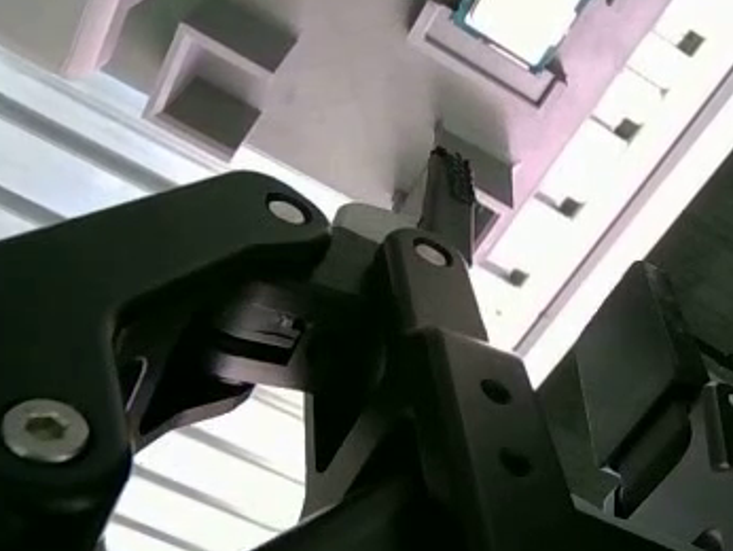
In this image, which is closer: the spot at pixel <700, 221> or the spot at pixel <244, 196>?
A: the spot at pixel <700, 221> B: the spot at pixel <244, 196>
B: the spot at pixel <244, 196>

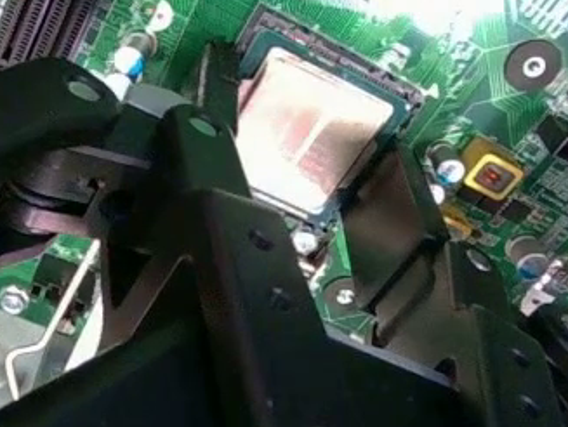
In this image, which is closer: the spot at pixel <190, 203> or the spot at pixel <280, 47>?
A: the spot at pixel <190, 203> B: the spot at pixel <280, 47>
A: the spot at pixel <190, 203>

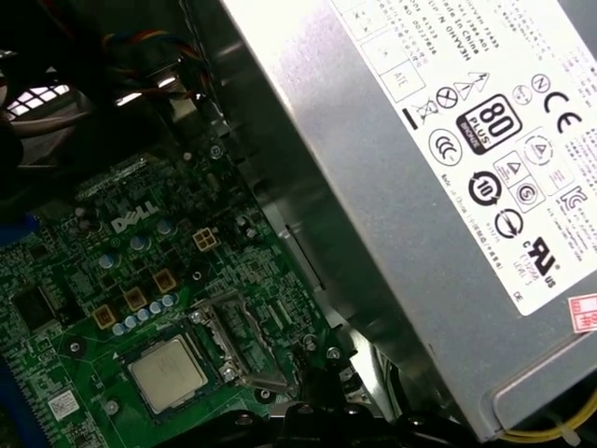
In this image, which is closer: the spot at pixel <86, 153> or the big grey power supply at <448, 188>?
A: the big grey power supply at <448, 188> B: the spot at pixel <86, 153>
A: the big grey power supply at <448, 188>

